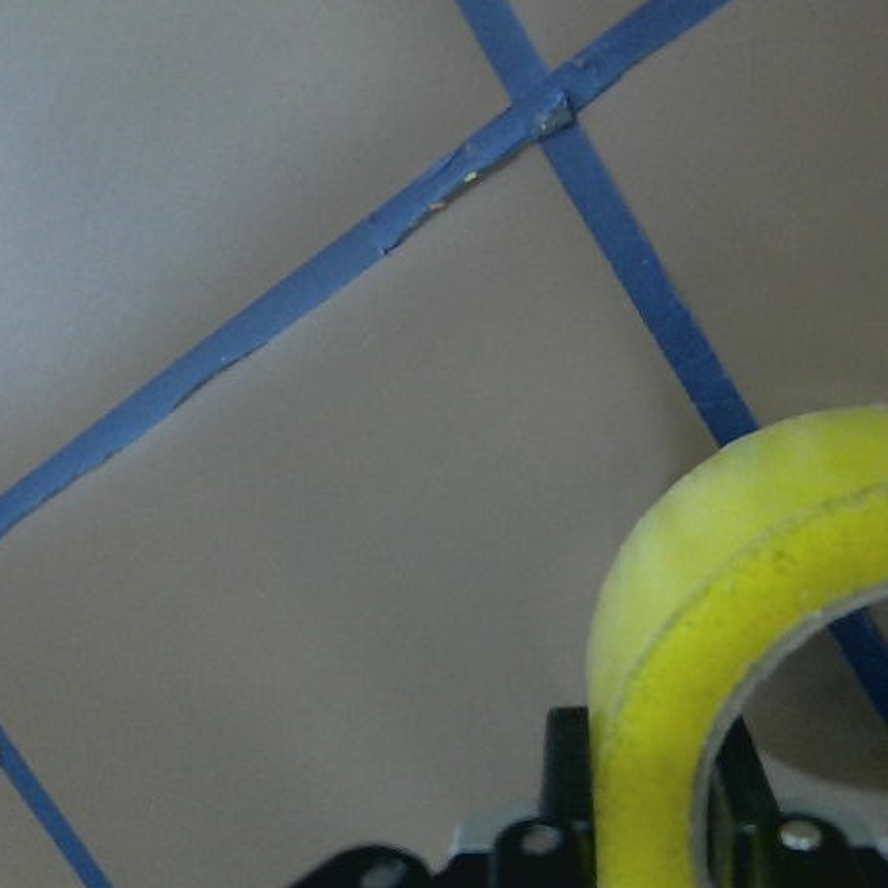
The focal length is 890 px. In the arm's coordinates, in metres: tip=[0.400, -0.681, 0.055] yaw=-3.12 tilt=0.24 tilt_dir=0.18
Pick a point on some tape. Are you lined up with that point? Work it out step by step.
Tape: at (823, 515)
Where the gripper would land: (644, 766)
Gap right in the picture ~ 0.030 m
Gap up in the picture ~ 0.052 m
Picture right, in the arm's axes = (cos(yaw), sin(yaw)) = (cos(-3.12), sin(-3.12)) = (-1.000, -0.022)
Picture up, in the arm's axes = (-sin(yaw), cos(yaw)) = (0.022, -1.000)
Move = gap right * picture right + gap up * picture up = 0.030 * (-1.000, -0.022) + 0.052 * (0.022, -1.000) = (-0.029, -0.053) m
Goal = tip + move = (0.400, -0.681) + (-0.029, -0.053) = (0.371, -0.734) m
Distance to move = sqrt((-0.029)**2 + (-0.053)**2) = 0.060 m
Lined up (within 0.02 m)? 0.060 >= 0.02, so no
